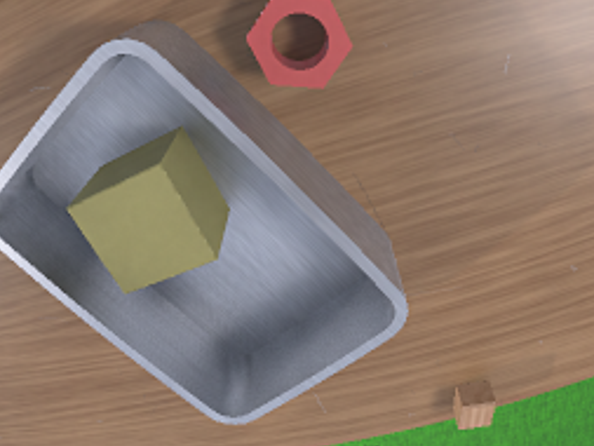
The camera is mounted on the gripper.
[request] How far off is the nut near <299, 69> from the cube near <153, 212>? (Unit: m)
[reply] Approx. 0.071 meters
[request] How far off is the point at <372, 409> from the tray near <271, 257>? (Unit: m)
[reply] Approx. 0.114 meters
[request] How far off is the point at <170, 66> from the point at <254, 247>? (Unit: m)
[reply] Approx. 0.099 meters
